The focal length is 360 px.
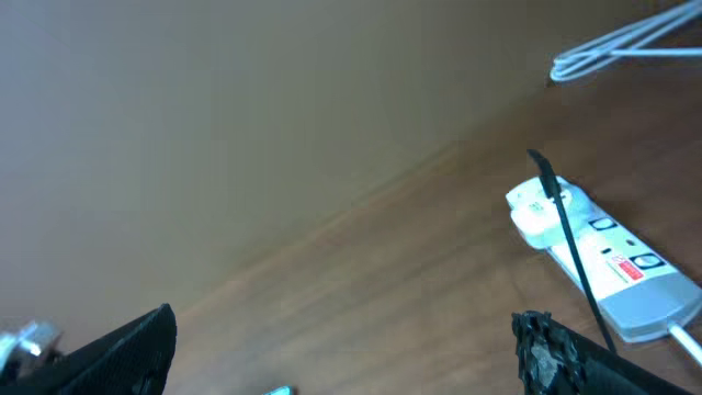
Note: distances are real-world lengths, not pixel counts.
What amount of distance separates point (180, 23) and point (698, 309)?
646 mm

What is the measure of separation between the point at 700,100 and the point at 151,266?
2.920ft

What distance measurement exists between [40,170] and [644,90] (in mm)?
921

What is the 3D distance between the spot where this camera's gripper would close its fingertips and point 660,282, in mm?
315

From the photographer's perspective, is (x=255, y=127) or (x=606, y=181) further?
(x=255, y=127)

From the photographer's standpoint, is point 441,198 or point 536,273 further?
point 441,198

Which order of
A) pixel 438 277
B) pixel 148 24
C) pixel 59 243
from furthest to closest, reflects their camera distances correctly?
pixel 59 243, pixel 148 24, pixel 438 277

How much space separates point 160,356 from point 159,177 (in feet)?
1.967

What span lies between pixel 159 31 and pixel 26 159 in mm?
314

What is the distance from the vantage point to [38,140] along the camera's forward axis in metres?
0.558

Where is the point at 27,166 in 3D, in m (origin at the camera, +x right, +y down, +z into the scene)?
(-0.522, -0.050, 0.576)

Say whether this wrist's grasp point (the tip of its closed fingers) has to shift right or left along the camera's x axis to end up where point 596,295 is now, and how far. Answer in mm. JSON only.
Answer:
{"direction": "right", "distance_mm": 213}

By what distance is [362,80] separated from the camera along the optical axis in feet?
1.872

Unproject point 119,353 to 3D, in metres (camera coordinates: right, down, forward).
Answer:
(-0.046, 0.032, 0.071)

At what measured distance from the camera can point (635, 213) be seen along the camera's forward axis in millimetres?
360

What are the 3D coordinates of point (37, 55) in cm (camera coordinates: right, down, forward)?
(-43.9, -20.0, 50.0)

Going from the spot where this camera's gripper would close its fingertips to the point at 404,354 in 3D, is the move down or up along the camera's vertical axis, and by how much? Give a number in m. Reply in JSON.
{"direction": "down", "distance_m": 0.141}

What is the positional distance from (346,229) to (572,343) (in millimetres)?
569

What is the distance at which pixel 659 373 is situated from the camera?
262mm

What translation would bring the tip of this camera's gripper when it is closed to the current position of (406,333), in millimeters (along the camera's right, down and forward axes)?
(69, 123, 317)

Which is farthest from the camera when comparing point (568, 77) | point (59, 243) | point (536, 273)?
point (59, 243)

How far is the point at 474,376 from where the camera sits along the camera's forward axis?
1.095 feet

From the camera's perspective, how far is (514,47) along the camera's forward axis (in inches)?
22.59

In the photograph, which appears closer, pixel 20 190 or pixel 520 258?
pixel 520 258

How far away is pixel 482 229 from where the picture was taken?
0.460 m

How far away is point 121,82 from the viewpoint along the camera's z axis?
0.531m

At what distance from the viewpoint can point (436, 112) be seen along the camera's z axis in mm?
612
